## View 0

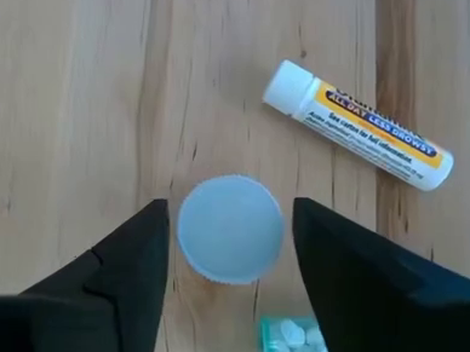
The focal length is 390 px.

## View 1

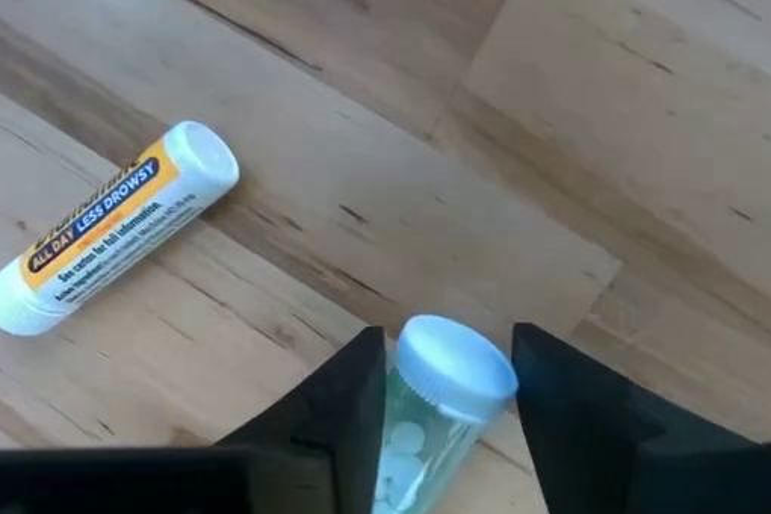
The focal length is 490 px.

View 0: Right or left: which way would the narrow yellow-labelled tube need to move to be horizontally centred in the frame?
left
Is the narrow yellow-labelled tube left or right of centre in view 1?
left
